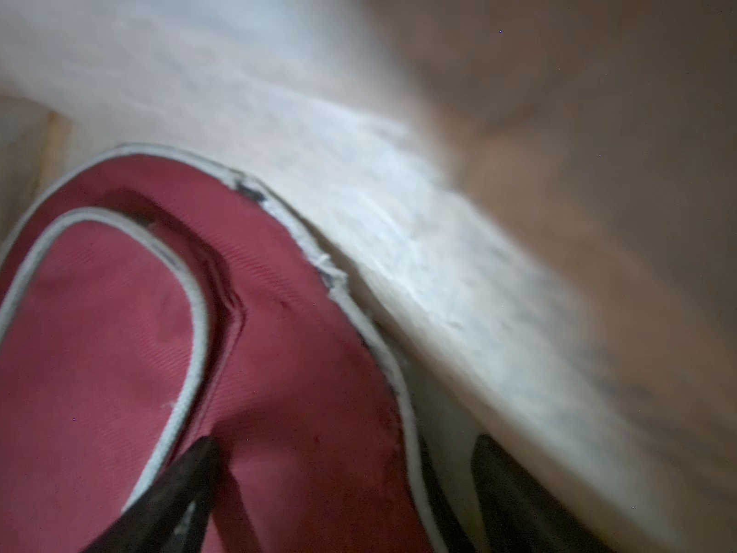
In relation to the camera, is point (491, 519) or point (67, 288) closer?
point (491, 519)

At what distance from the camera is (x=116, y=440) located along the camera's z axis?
90 mm

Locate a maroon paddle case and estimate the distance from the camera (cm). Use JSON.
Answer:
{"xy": [106, 358], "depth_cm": 9.5}

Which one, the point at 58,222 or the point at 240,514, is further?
the point at 58,222

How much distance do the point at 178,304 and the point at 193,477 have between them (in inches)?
1.74

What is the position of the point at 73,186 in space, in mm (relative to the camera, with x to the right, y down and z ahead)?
(-106, -30, 102)

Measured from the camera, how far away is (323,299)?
0.281 ft

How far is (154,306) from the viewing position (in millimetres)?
92

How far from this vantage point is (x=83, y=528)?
3.54 inches

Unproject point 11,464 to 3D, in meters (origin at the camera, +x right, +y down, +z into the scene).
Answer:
(-0.127, 0.063, 0.099)

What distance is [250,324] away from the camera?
0.280 feet

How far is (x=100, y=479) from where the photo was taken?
0.090 metres

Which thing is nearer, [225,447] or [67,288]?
[225,447]

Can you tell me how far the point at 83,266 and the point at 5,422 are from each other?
0.063 meters

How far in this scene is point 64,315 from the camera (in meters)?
0.101

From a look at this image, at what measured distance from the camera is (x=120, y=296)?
0.095 metres
